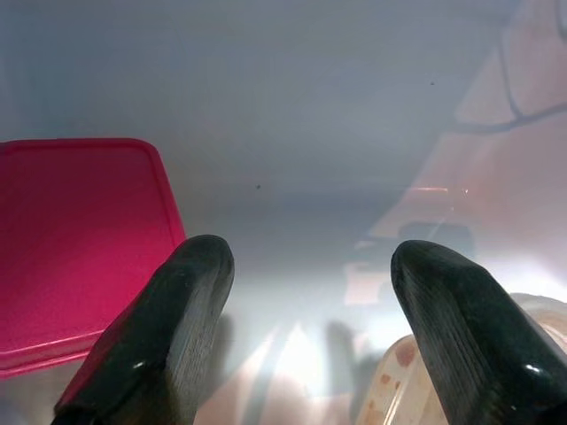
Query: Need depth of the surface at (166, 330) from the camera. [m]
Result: Roughly 0.06 meters.
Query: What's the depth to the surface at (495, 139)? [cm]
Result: It's 28 centimeters away.
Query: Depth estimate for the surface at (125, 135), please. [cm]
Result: Looks like 19 centimeters.
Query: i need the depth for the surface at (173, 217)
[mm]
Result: Its depth is about 143 millimeters.
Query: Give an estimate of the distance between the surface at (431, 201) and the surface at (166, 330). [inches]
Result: Around 11 inches.
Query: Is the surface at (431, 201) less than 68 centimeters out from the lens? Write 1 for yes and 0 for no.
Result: 1
